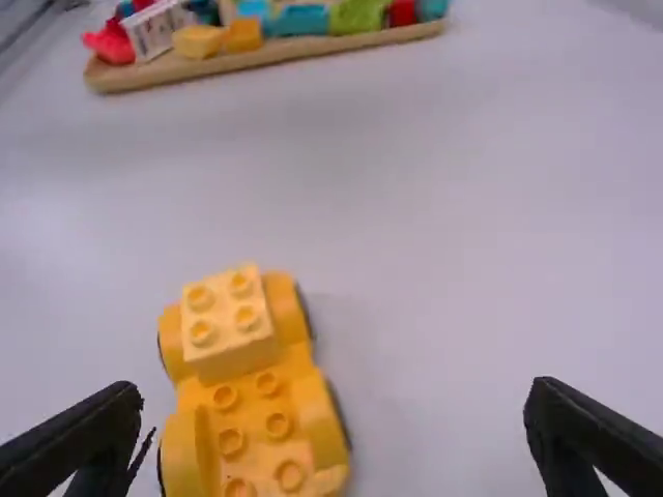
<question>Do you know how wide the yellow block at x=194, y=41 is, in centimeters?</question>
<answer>5.2</answer>
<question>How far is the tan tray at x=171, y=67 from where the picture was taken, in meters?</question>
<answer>0.408</answer>
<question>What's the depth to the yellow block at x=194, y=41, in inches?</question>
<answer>15.9</answer>
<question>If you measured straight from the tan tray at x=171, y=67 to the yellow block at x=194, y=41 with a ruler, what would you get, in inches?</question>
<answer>1.4</answer>
